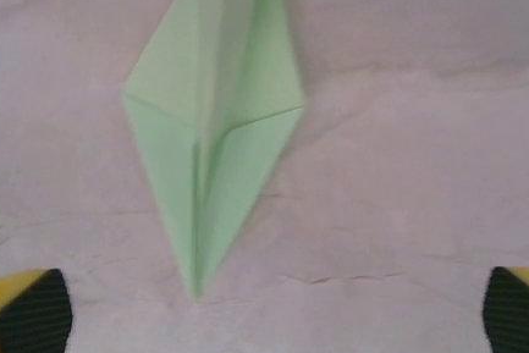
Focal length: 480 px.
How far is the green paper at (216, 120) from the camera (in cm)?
29.8
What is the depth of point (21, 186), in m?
0.29
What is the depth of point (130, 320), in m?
0.28
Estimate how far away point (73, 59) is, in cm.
30.3
